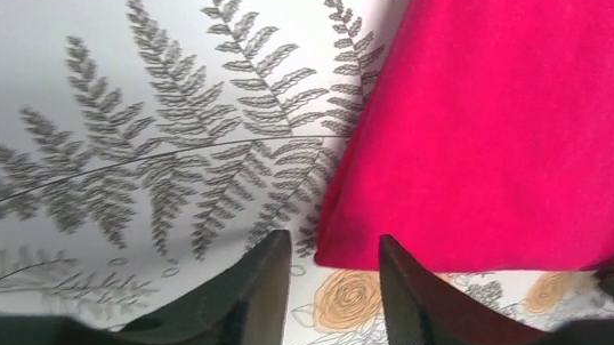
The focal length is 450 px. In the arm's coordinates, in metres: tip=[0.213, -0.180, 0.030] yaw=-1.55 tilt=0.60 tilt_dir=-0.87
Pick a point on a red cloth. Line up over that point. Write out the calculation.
Red cloth: pixel (532, 133)
Where the gripper would land: (320, 231)
Offset right in the picture: about 0.091 m
Offset up in the picture: about 0.022 m
Picture right, in the arm's axes = (cos(yaw), sin(yaw)) = (cos(-1.55), sin(-1.55)) = (0.021, -1.000)
Picture up, in the arm's axes = (-sin(yaw), cos(yaw)) = (1.000, 0.021)
Move = offset right * picture right + offset up * picture up = 0.091 * (0.021, -1.000) + 0.022 * (1.000, 0.021) = (0.024, -0.091) m
Goal = tip + move = (0.213, -0.180) + (0.024, -0.091) = (0.237, -0.271) m
Distance to move = sqrt(0.024^2 + (-0.091)^2) = 0.094 m
Lined up before moving (within 0.02 m)? 0.094 >= 0.02, so no
